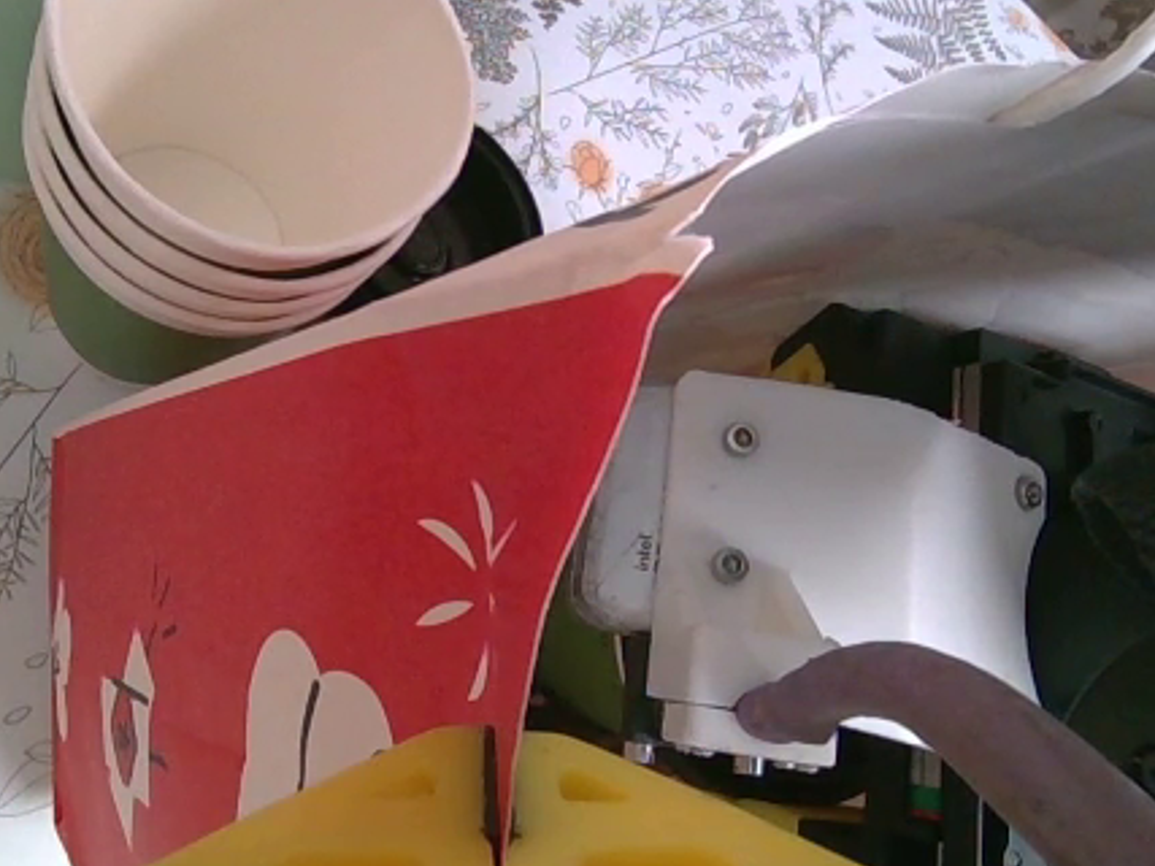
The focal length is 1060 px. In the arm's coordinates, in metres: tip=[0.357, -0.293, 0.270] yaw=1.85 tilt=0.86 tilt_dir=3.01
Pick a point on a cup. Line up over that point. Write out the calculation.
Cup: pixel (261, 71)
Spot straight below the gripper: (135, 763)
Offset right in the picture: about 0.004 m
Offset up in the picture: about 0.170 m
Picture right, in the arm's axes = (cos(yaw), sin(yaw)) = (cos(1.85), sin(1.85)) = (-0.276, 0.961)
Picture up, in the arm's axes = (-sin(yaw), cos(yaw)) = (-0.961, -0.276)
Move = offset right * picture right + offset up * picture up = 0.004 * (-0.276, 0.961) + 0.170 * (-0.961, -0.276) = (-0.164, -0.043) m
New position = tip + move = (0.357, -0.293) + (-0.164, -0.043) = (0.193, -0.336) m
Length of the move = sqrt((-0.164)^2 + (-0.043)^2) = 0.170 m
Lined up to begin with (within 0.02 m)? 0.170 >= 0.02, so no
